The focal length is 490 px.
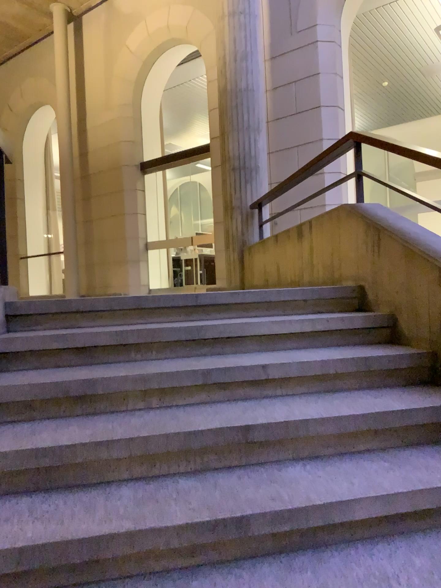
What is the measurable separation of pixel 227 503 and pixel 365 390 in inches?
36.5

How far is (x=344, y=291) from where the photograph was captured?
283 cm

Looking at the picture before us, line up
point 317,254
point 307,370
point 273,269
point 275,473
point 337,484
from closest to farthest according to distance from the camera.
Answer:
point 337,484 < point 275,473 < point 307,370 < point 317,254 < point 273,269

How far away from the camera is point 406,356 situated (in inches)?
87.5

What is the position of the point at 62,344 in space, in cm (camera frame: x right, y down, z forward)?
(-74, 27, 230)

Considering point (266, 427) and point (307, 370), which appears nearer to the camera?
point (266, 427)

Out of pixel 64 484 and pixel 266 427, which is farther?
pixel 266 427

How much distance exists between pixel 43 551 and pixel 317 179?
3.17m

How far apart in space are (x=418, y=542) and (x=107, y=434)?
3.31ft

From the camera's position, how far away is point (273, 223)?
4.56 meters

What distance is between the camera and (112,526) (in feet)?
4.35

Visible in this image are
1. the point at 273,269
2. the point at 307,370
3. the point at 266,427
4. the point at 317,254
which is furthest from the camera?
the point at 273,269

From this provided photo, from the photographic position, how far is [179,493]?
1489mm

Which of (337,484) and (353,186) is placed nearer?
(337,484)

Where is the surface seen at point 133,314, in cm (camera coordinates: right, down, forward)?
(-45, 14, 255)

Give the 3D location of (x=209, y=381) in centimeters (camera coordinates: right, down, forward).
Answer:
(-4, 39, 205)

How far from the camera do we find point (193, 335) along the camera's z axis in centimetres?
237

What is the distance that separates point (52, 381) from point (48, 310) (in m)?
0.67

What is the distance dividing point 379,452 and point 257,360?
1.95 feet

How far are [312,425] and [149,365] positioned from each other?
0.73m

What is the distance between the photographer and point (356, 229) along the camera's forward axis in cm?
289

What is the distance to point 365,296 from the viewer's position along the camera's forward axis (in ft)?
9.23

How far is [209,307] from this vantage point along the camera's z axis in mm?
2674
